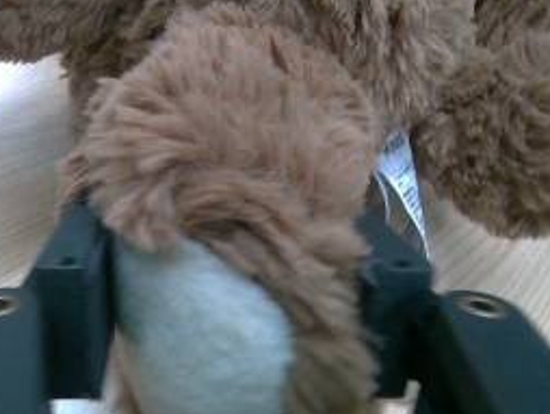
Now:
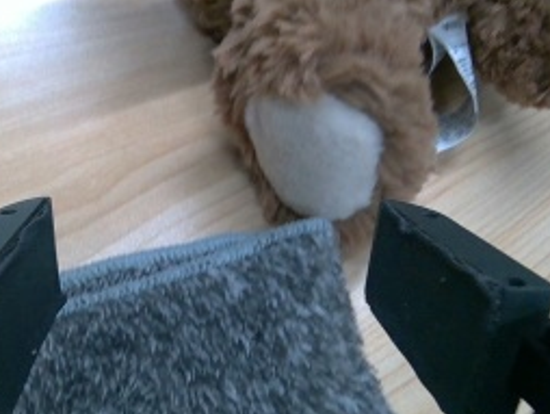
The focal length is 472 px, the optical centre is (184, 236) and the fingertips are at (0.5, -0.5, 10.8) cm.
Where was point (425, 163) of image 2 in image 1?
[362, 392]
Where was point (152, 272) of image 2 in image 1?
out of view
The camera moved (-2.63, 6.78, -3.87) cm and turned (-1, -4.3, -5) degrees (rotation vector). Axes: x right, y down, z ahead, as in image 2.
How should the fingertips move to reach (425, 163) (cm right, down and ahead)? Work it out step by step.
Match in image 1: (362, 392)
Lens distortion: small
Corrected for the turn = (362, 392) rotated by (1, 4.3, 5) degrees = (388, 404)
Parallax in y = 404 - 163 = 241 px
Pixels from centre = 404 - 236 = 168 px
Depth = (focal length * move down - pixels from centre * move ahead) / parallax = (472 * 6.78 - 168 * (-3.87)) / 241 = (3200.16 - (-650.16)) / 241 = 3850.32 / 241 = 16.0 cm
Right of the camera = (x - centre x) * depth / focal length = (425 - 184) * 16.0 / 472 = 8.2 cm
Down from the camera = (y - centre y) * depth / focal length = (163 - 236) * 16.0 / 472 = -2.5 cm
Offset = (right, down, depth) - fingertips = (8.2, -2.5, 16.0) - (0.5, -0.5, 10.8) = (7.7, -2.0, 5.2) cm
Between the fingers? no
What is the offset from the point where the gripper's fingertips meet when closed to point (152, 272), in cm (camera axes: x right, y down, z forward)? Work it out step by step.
Match in image 1: out of view, so can't triangulate
Estimated depth: about 14.6 cm
Right of the camera = (x - centre x) * depth / focal length = (152 - 184) * 14.6 / 472 = -1.0 cm
Down from the camera = (y - centre y) * depth / focal length = (272 - 236) * 14.6 / 472 = 1.1 cm
Offset = (right, down, depth) - fingertips = (-1.0, 1.1, 14.6) - (0.5, -0.5, 10.8) = (-1.5, 1.6, 3.8) cm
Between the fingers? no
